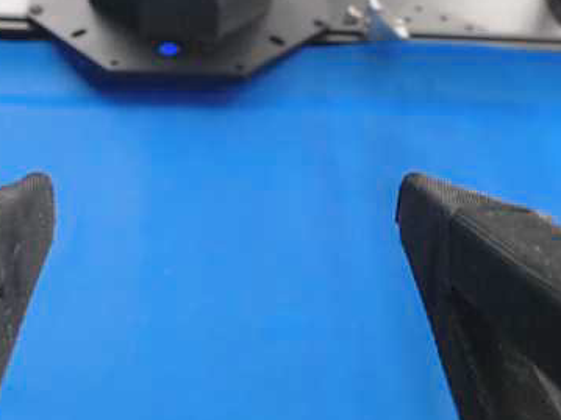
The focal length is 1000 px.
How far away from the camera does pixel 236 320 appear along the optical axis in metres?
0.500

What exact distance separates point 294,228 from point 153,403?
0.448ft

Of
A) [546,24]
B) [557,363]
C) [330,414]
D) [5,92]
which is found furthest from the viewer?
[546,24]

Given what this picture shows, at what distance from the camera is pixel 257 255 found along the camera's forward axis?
1.752 feet

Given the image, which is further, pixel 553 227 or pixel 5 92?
pixel 5 92

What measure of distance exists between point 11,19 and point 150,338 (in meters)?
0.266

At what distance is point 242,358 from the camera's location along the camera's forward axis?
1.590 ft

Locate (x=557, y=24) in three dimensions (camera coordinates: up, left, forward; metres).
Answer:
(0.134, -0.199, 0.726)

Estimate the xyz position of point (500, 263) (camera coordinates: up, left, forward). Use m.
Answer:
(-0.006, -0.026, 0.120)

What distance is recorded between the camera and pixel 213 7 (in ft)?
2.013

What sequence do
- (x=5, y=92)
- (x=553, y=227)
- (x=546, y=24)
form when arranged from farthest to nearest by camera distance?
1. (x=546, y=24)
2. (x=5, y=92)
3. (x=553, y=227)

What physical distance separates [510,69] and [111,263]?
297 mm

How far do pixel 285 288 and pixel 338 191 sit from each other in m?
0.082

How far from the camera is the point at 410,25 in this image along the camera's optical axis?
69.8cm

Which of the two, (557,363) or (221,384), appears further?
(221,384)

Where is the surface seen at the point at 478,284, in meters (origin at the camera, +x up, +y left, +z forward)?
(-0.009, -0.025, 0.129)

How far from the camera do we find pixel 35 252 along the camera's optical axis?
6.20 inches

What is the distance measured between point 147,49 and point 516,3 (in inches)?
11.44

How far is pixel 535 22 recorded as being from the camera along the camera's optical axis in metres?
0.725

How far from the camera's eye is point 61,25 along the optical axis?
0.622 m

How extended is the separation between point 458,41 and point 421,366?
26.7 cm

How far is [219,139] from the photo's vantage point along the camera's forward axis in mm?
595

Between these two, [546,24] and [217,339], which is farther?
[546,24]
